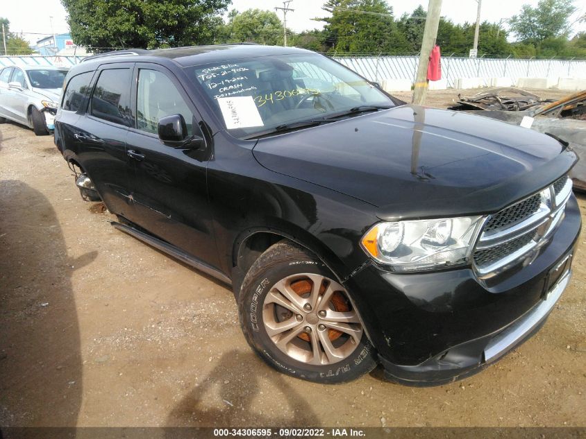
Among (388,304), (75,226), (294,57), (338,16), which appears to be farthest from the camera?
(338,16)

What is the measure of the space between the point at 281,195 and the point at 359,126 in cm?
91

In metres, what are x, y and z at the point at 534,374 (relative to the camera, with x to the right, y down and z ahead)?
(1.40, 0.90, 2.50)

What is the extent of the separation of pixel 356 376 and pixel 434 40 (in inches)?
292

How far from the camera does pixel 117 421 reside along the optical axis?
2.35 meters

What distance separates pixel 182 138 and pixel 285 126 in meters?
0.66

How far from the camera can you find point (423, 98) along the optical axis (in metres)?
8.17

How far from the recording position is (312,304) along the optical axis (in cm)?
229

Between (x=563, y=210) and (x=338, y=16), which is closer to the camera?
(x=563, y=210)

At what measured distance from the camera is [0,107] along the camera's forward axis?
39.1ft

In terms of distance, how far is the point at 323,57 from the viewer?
3916 mm

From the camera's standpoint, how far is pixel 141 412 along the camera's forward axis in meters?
2.39

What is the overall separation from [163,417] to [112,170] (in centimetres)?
225

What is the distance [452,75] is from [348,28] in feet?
86.2

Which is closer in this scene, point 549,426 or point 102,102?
point 549,426

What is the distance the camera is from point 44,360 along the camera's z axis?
286cm

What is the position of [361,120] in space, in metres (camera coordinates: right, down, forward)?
(0.47, -0.68, 2.94)

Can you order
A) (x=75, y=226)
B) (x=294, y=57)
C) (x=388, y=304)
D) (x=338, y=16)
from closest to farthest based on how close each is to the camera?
(x=388, y=304) → (x=294, y=57) → (x=75, y=226) → (x=338, y=16)

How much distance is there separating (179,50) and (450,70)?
36.1 metres

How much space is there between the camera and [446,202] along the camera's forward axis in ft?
6.12

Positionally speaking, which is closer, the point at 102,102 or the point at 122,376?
the point at 122,376

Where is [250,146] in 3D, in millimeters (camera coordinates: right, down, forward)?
(-246, -426, 2517)

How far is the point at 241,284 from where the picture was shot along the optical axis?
104 inches
